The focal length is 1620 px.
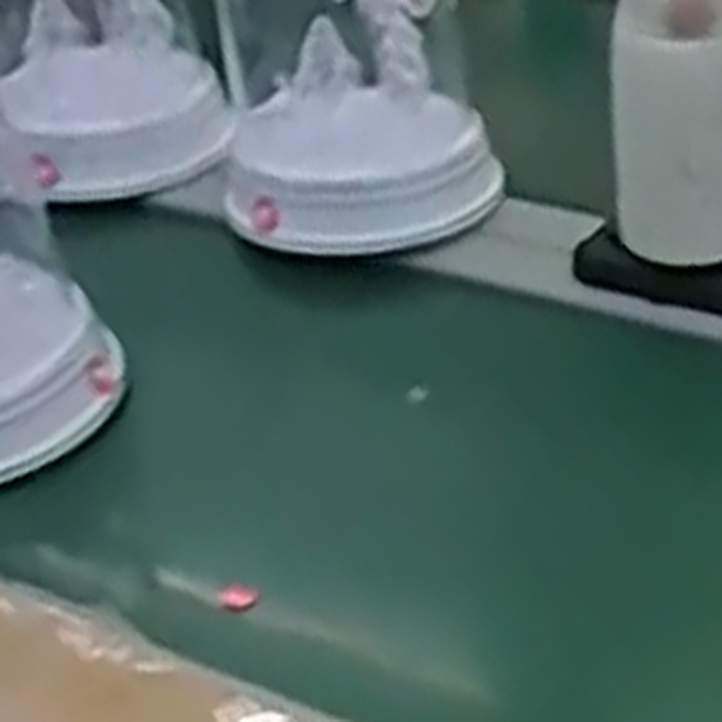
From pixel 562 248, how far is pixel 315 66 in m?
0.175

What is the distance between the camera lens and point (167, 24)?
100.2 cm

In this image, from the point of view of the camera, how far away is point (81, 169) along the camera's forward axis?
0.996 m

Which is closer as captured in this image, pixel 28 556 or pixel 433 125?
pixel 28 556

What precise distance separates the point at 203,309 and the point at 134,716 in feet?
1.121

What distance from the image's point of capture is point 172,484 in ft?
2.867

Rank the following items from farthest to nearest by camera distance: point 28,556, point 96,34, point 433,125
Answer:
point 96,34
point 433,125
point 28,556

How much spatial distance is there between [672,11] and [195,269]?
32.5 centimetres

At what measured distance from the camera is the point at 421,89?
0.912m

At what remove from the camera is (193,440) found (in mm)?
874

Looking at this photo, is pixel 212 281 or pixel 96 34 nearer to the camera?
pixel 212 281

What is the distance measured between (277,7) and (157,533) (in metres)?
0.292

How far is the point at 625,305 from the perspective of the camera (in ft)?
2.789

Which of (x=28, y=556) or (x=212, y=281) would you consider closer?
(x=28, y=556)

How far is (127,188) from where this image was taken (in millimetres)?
1018

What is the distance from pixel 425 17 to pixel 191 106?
0.640 ft

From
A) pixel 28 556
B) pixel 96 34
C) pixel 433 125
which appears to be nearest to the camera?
pixel 28 556

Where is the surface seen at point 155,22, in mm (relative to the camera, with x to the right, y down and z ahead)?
(-116, -193, 993)

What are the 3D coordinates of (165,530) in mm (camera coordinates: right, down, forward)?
(-105, 92, 891)

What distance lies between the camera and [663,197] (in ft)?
2.648

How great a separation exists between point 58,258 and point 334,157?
0.157 m

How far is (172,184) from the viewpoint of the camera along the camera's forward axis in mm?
1035

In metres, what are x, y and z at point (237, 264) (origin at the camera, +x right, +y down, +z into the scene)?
(-0.067, -0.052, 0.938)
